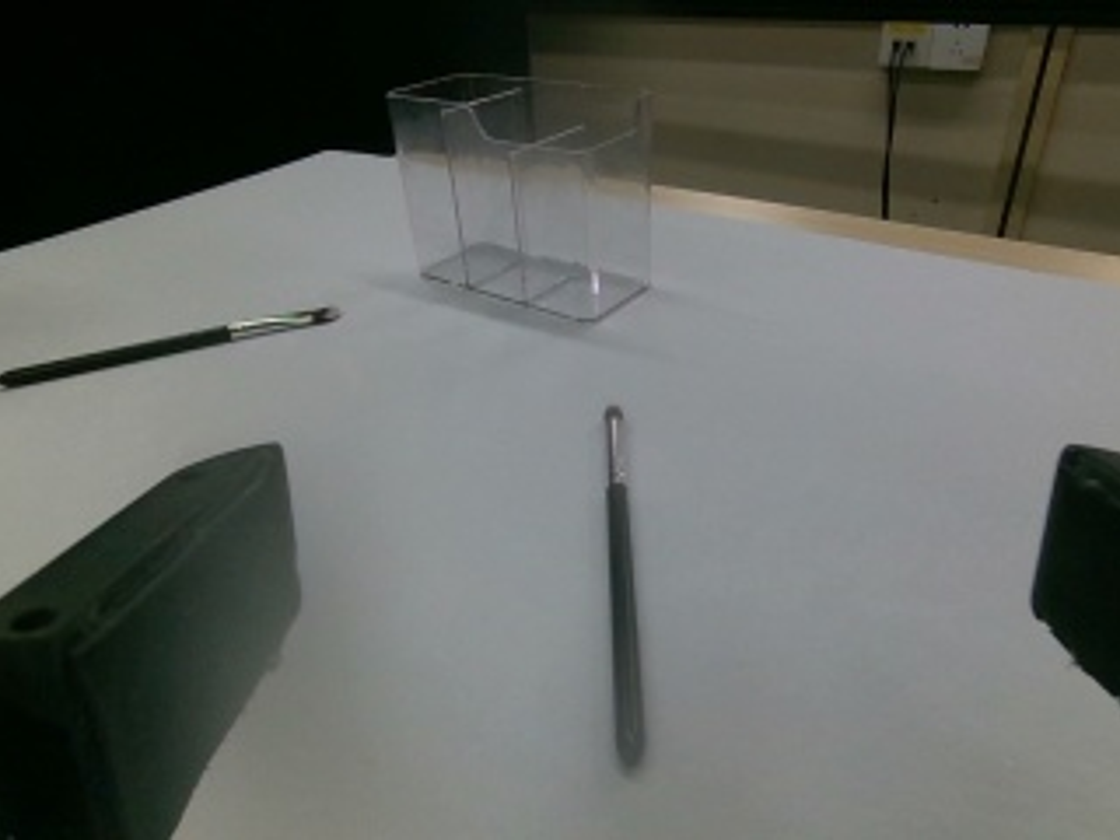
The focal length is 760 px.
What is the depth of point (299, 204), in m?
0.565
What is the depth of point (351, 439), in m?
0.305
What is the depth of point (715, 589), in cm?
22.8
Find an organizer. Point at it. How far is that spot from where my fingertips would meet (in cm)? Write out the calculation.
Where the fingertips would meet: pixel (653, 463), depth: about 11.2 cm
Organizer: pixel (519, 148), depth: about 34.5 cm
Ahead = object depth - fingertip depth = 34.5 - 11.2 = 23.3 cm
Right of the fingertips: about -4.2 cm
Down from the fingertips: about -12.9 cm
Straight-line distance = sqrt(ahead^2 + right^2 + down^2) = sqrt(23.3^2 + (-4.2)^2 + (-12.9)^2) = 27.0 cm
